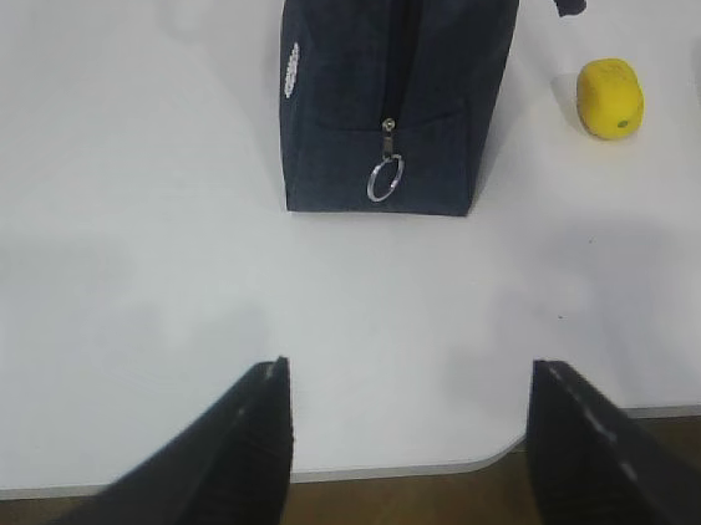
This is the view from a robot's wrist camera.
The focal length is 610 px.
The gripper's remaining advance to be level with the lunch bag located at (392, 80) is 9.1in.
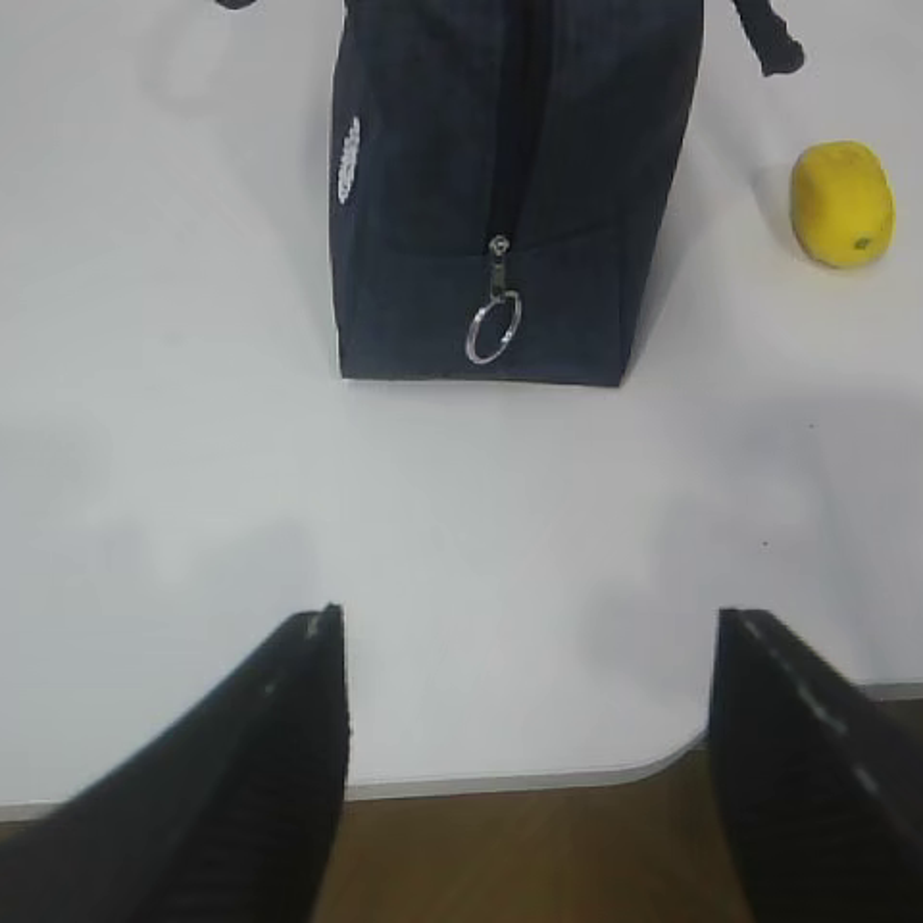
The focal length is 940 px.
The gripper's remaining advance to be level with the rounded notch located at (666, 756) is 7.0in.
